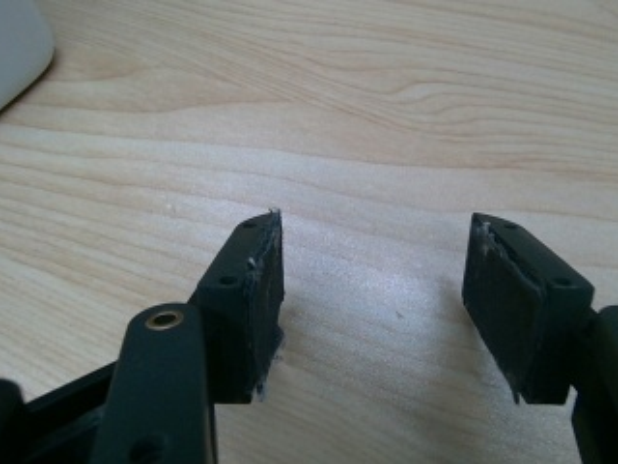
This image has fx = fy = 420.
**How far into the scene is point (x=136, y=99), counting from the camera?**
15.7 cm

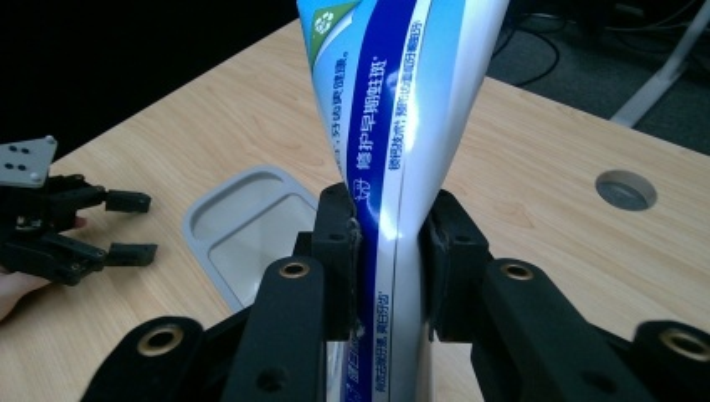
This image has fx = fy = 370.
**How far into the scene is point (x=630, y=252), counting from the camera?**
30.1 cm

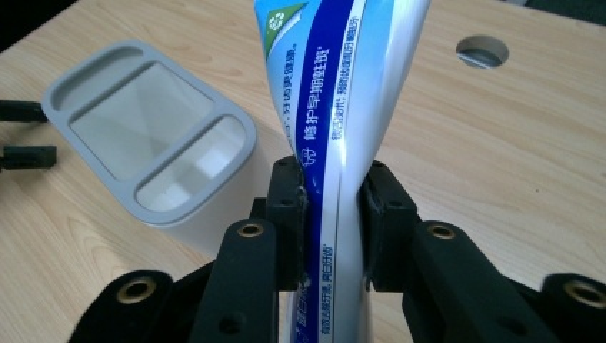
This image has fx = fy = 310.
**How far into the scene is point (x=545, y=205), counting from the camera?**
23.6 cm

